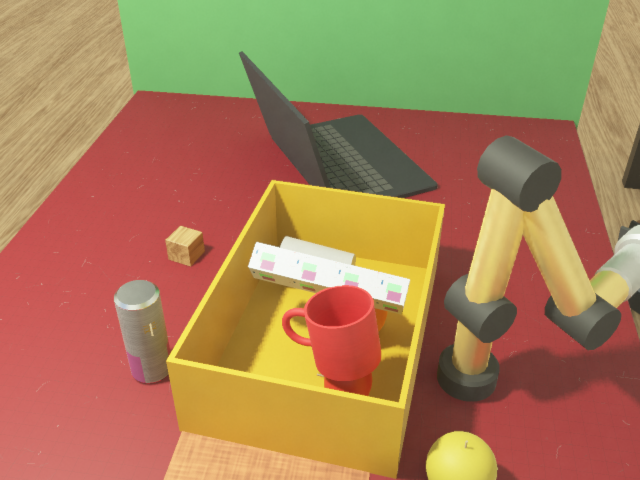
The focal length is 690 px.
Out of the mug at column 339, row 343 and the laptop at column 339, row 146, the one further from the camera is the laptop.
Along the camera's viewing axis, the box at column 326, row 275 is 85.8 centimetres out.
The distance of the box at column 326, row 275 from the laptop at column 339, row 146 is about 53.6 centimetres.
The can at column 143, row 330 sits 82.2 centimetres from the camera.
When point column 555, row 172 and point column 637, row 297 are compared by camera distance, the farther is point column 637, row 297.
